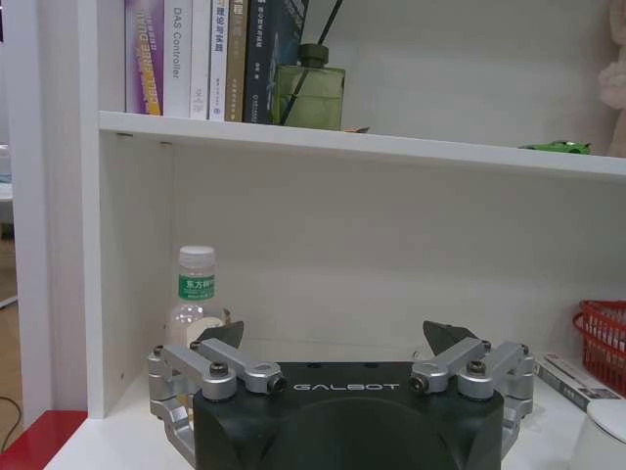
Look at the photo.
1. Less than 40 inches between the lens and pixel 372,222? Answer yes or no.
yes
2. Of the two, the bottle at 196,305 and pixel 506,281, which is closest to the camera?
bottle at 196,305
3. depth from camera for pixel 230,15
In inches, please. Just the number.
16.6
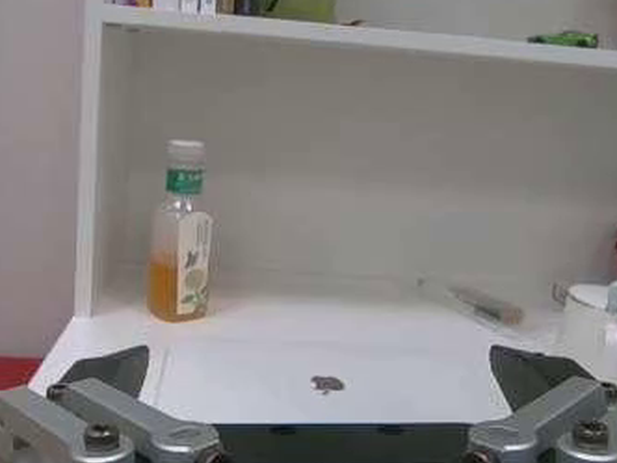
4. Less than 70 inches between the lens and pixel 452,110? Answer yes or no.
yes
5. Of the two, pixel 577,173 and pixel 528,341, which is closest to the camera?
pixel 528,341
6. depth from camera for pixel 363,307
In inches, please. Just the number.
37.9
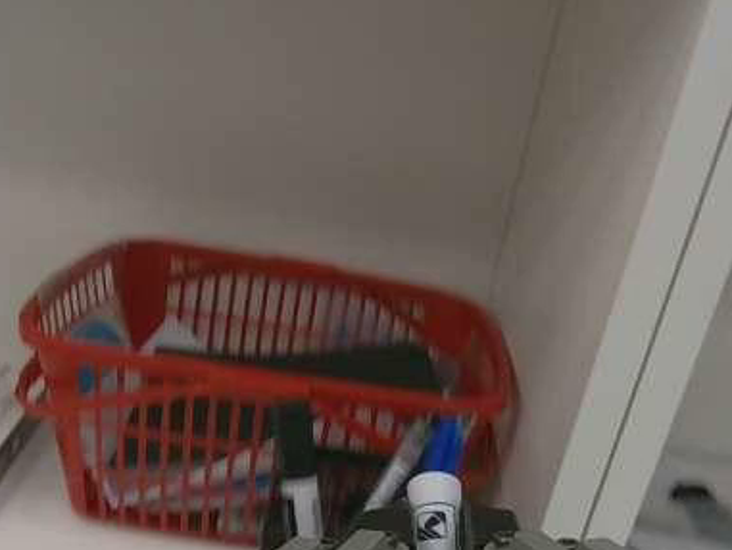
7. Less than 5 inches between the lens and pixel 704,293? Answer yes or no.
no
8. Of the two, pixel 673,535 and pixel 615,397, which is closest to the camera?
pixel 615,397
9. depth from camera for pixel 725,543
In inches, please. Just the number.
16.6
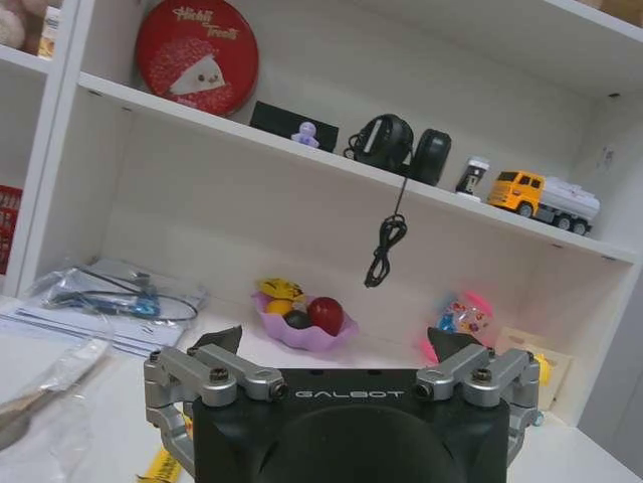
10. Less than 10 inches between the lens and the pink fruit bowl at 307,320? Answer yes or no.
no
11. Of the two, pixel 460,75 and pixel 508,201, which is closest to the camera?
pixel 508,201
12. depth from camera for pixel 358,112
In inches, please. Just the number.
33.1
